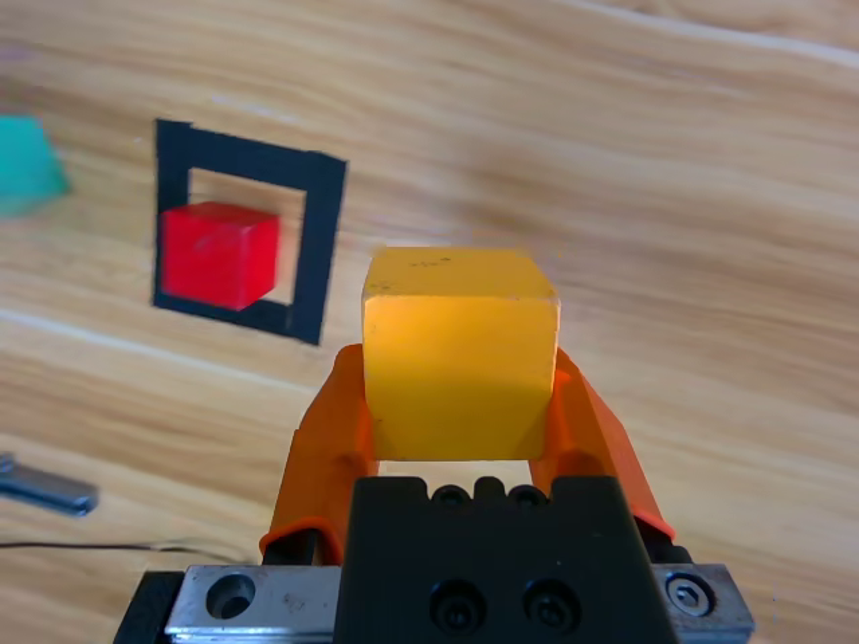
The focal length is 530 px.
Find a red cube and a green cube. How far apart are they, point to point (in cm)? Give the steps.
Red cube: pixel (219, 254), depth ≈ 24.2 cm
Green cube: pixel (24, 161), depth ≈ 26.1 cm
Difference across the image ≈ 11.7 cm
Depth difference = 26.1 - 24.2 = 1.9 cm
Total distance = √(difference across the image² + depth difference²) = √(11.7² + 1.9²) = 11.9 cm
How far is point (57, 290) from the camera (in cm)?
30.8
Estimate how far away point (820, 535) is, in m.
0.294
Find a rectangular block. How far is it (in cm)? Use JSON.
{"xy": [459, 356], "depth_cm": 11.7}
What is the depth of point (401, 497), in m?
0.080
